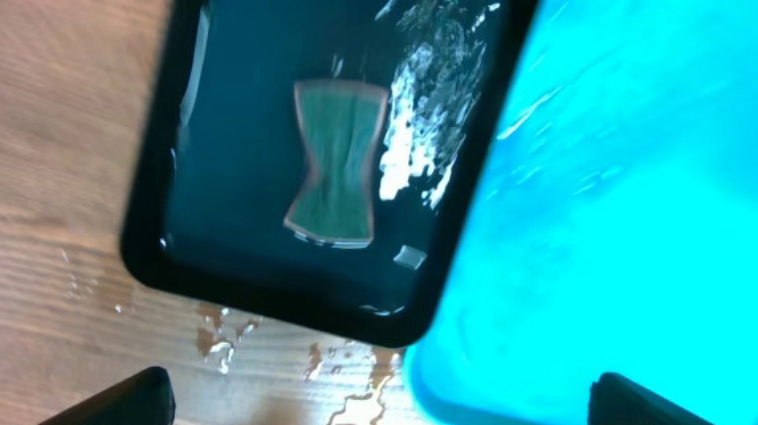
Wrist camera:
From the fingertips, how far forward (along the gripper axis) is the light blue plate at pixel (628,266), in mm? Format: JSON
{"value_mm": 195}
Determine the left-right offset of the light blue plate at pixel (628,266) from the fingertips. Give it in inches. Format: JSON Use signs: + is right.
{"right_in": 6.9}
